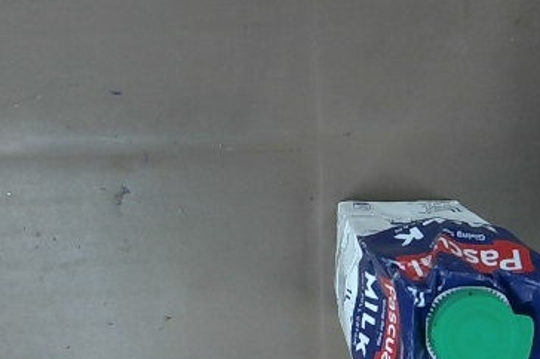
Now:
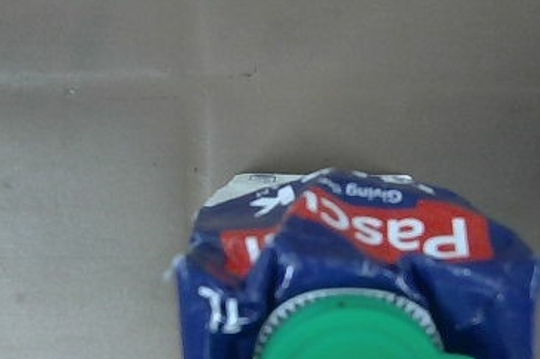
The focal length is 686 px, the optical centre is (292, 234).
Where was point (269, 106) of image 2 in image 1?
[362, 155]
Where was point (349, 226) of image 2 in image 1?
[462, 254]
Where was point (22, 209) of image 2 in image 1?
[192, 227]
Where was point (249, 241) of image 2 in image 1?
[413, 262]
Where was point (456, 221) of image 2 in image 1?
[514, 251]
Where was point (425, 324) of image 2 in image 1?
[505, 301]
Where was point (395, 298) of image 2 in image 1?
[491, 290]
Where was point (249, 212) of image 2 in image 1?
[398, 243]
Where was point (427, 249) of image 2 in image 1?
[501, 266]
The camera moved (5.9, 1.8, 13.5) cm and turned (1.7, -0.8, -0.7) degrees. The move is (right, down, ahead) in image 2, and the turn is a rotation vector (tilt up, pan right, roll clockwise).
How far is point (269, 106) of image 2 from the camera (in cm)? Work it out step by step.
Match in image 1: (362, 155)
Lens distortion: small
Corrected for the turn = (362, 155) rotated by (-1.7, 0.8, 0.7) degrees = (372, 176)
Disparity in x = 372 − 269 = 103 px
Pixels from centre = 372 − 292 = 80 px
Depth = (focal length × move right − pixels from centre × move ahead) ÷ disparity = (686 × 5.9 − 80 × 13.5) ÷ 103 = (4047.4 − 1080) ÷ 103 = 2967.4 ÷ 103 = 28.8 cm
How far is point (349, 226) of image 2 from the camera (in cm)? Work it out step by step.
Match in image 1: (462, 254)
Lens distortion: small
Corrected for the turn = (462, 254) rotated by (-1.7, 0.8, 0.7) degrees = (472, 277)
Disparity in x = 472 − 349 = 123 px
Pixels from centre = 472 − 292 = 180 px
Depth = (focal length × move right − pixels from centre × move ahead) ÷ disparity = (686 × 5.9 − 180 × 13.5) ÷ 123 = (4047.4 − 2430) ÷ 123 = 1617.4 ÷ 123 = 13.1 cm
